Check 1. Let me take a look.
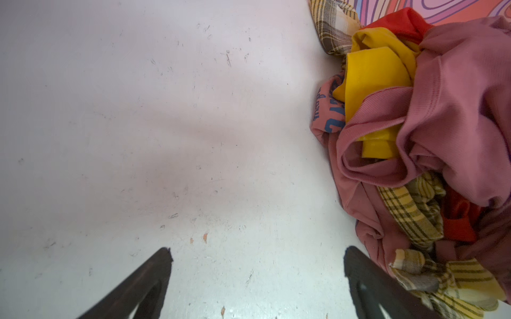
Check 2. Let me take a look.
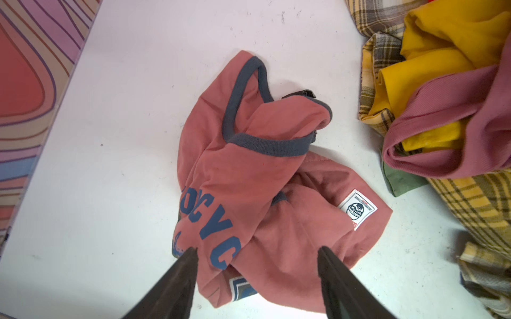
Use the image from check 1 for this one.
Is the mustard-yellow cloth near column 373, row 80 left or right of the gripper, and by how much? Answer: 15.7 centimeters right.
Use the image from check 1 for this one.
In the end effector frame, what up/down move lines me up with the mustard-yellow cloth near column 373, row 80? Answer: 6.7 centimeters up.
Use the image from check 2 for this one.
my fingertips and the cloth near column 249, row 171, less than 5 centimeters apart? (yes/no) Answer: No.
